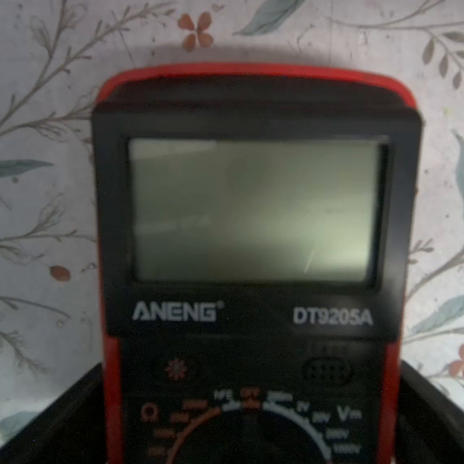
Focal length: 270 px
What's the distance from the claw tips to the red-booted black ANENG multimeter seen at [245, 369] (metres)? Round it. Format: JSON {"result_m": 0.03}
